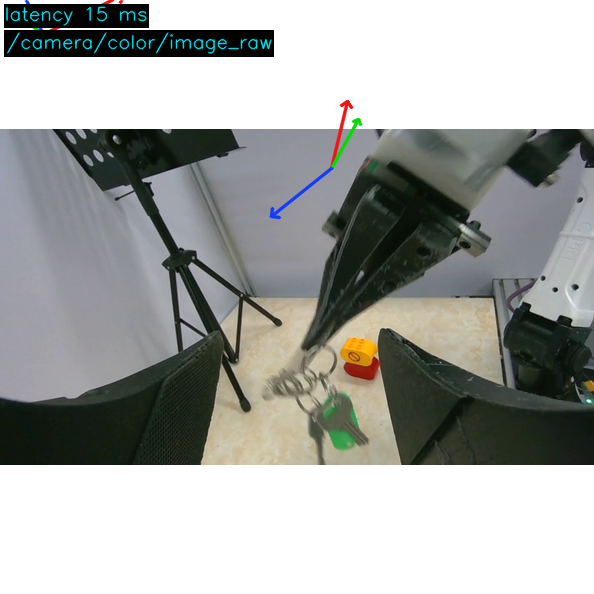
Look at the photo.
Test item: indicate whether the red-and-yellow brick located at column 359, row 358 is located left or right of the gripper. right
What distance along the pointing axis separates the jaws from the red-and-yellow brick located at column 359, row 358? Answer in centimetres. 19.3 centimeters
